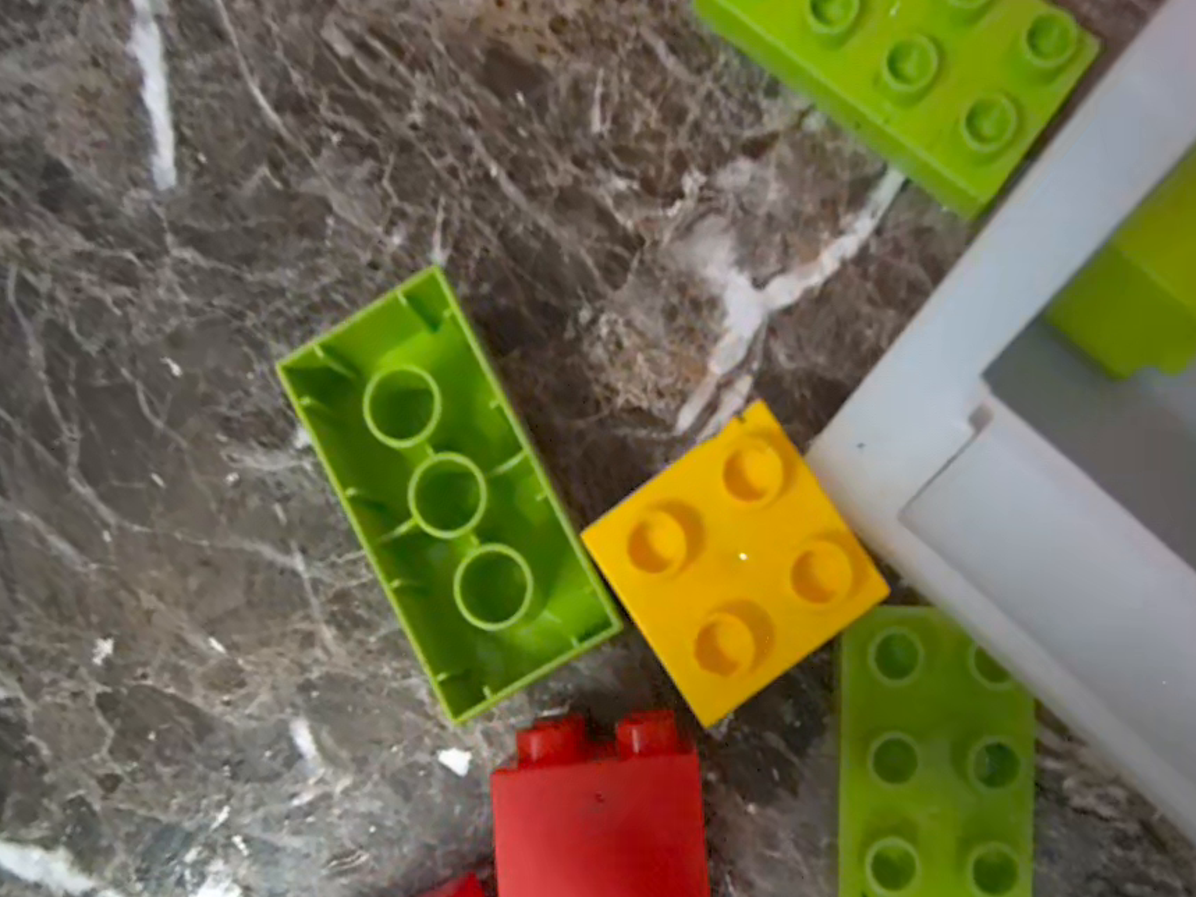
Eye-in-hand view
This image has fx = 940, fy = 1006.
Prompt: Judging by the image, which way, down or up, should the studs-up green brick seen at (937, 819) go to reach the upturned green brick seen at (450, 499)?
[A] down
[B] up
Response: B

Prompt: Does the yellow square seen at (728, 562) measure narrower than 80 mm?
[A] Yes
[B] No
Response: A

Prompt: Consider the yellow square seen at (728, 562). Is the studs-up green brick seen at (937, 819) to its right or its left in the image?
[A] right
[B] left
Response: A

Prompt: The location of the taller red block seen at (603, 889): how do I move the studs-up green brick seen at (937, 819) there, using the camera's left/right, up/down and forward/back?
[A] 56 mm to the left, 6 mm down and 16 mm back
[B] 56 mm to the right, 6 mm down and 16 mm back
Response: A

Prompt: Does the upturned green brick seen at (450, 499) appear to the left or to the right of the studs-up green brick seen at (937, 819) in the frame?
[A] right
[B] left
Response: B

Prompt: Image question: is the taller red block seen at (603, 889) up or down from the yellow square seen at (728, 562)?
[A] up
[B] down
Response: B

